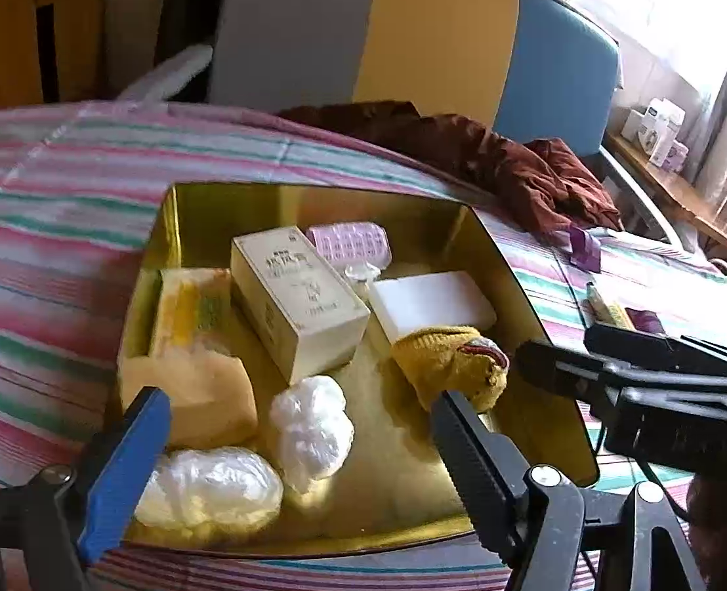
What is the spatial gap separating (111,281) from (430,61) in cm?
90.9

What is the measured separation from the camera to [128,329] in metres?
0.197

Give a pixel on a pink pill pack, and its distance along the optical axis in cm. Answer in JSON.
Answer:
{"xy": [348, 243], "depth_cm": 32.4}

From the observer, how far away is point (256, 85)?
0.900 m

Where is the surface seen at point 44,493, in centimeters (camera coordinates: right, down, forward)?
(-6.2, 4.1, 5.5)

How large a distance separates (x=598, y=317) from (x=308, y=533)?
0.377 metres

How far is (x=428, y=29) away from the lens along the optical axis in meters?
0.834

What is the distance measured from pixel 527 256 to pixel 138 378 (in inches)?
16.25

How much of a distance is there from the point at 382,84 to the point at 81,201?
2.612 ft

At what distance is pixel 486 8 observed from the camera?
80.9cm

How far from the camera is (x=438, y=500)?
225 millimetres

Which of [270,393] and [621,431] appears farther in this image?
[270,393]

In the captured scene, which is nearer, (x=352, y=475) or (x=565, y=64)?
(x=352, y=475)

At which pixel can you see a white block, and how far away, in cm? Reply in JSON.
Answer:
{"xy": [432, 305], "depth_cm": 31.3}

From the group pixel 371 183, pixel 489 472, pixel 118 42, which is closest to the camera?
pixel 489 472

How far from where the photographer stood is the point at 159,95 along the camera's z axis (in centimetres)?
61.6

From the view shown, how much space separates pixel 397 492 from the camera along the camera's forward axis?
0.734ft

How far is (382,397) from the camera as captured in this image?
26.8cm

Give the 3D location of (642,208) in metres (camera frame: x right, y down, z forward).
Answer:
(0.735, -0.212, 0.847)

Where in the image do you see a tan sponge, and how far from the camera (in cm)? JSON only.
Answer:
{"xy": [196, 390], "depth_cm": 17.4}

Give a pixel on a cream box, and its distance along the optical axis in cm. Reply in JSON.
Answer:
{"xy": [298, 308], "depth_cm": 23.3}

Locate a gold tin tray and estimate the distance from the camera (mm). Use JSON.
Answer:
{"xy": [406, 457], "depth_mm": 241}
